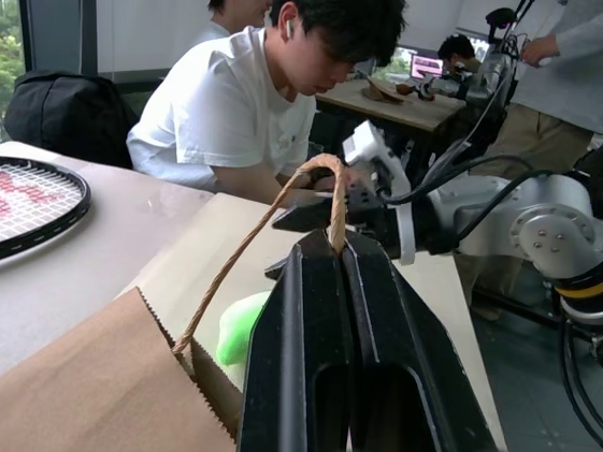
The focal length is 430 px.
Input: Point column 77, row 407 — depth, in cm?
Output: That's 11.2 centimetres.
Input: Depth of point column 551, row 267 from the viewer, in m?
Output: That's 0.336 metres.
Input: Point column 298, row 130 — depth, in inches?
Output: Maybe 40.3 inches.
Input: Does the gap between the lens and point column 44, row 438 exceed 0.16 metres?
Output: no
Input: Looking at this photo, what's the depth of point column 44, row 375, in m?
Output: Estimated at 0.119 metres.
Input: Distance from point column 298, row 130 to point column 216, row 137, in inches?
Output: roughly 11.1 inches
